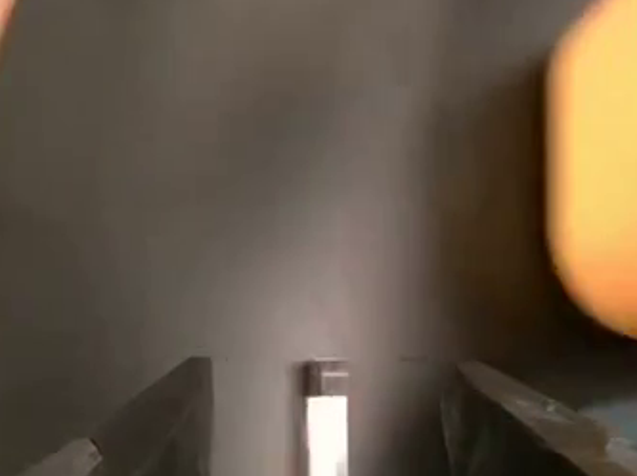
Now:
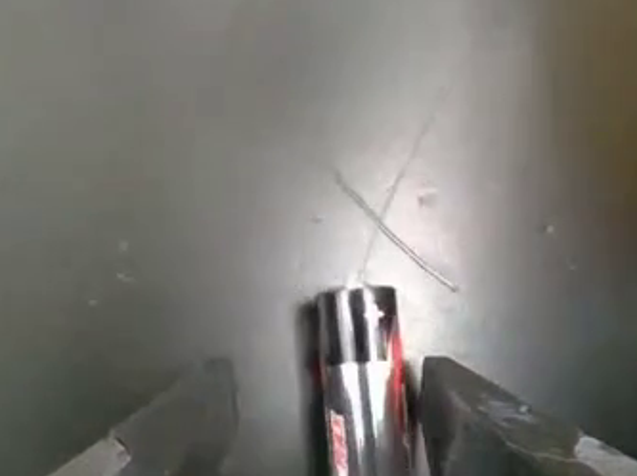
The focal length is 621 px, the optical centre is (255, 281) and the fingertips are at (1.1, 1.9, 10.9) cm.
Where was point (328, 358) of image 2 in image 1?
[312, 396]
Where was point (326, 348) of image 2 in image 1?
[312, 390]
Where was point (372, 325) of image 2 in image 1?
[340, 381]
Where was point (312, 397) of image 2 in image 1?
[294, 417]
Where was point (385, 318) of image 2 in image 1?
[347, 378]
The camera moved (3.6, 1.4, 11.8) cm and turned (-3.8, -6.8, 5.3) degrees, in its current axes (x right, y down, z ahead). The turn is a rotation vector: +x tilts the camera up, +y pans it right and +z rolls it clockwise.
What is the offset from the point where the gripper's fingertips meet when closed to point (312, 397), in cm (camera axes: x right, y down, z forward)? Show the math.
Match in image 1: (294, 417)
Lens distortion: small
With the camera's turn undone = (294, 417) rotated by (3.8, 6.8, -5.3) degrees = (379, 369)
Disparity in x = 379 - 312 = 67 px
Pixels from centre = 379 - 255 = 124 px
Depth = (focal length * move right - pixels from centre * move ahead) / disparity = (621 * 3.6 - 124 * 11.8) / 67 = (2235.6 - 1463.2) / 67 = 772.4 / 67 = 11.5 cm
Right of the camera = (x - centre x) * depth / focal length = (312 - 255) * 11.5 / 621 = 1.1 cm
Down from the camera = (y - centre y) * depth / focal length = (397 - 281) * 11.5 / 621 = 2.1 cm
From the fingertips = (right, down, depth) - fingertips = (1.1, 2.1, 11.5) - (1.1, 1.9, 10.9) = (0.0, 0.2, 0.6) cm
Between the fingers? maybe
